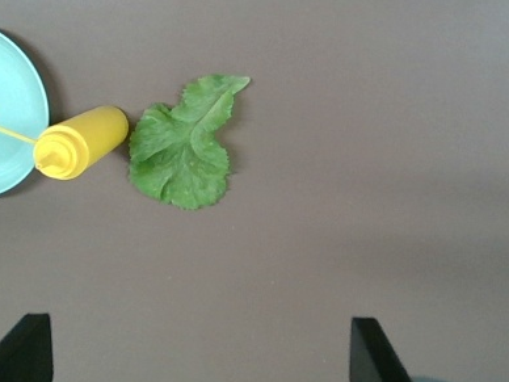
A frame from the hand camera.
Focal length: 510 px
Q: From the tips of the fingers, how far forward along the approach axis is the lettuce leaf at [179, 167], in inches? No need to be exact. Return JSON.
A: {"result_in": 16}
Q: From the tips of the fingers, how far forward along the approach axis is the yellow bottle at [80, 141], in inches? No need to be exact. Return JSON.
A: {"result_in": 11}
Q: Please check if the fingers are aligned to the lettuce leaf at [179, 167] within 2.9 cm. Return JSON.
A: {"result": false}
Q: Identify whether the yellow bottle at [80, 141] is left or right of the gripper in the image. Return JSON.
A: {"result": "left"}
